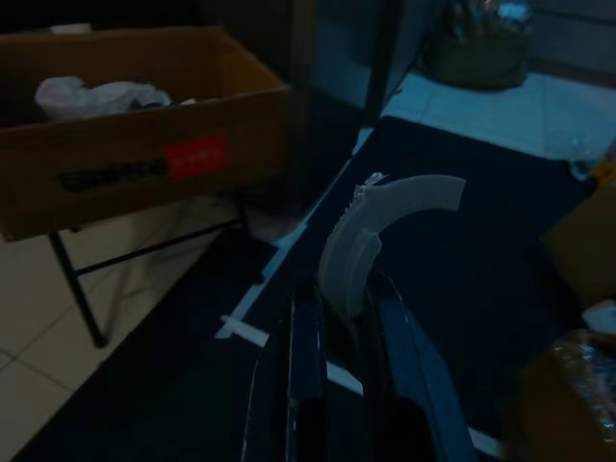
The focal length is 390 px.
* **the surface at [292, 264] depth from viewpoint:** 1095 mm
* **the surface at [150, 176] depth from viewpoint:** 615 mm
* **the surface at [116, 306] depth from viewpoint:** 962 mm
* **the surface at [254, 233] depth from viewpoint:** 1176 mm
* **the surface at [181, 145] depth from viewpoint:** 604 mm
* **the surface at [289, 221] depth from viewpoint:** 1192 mm
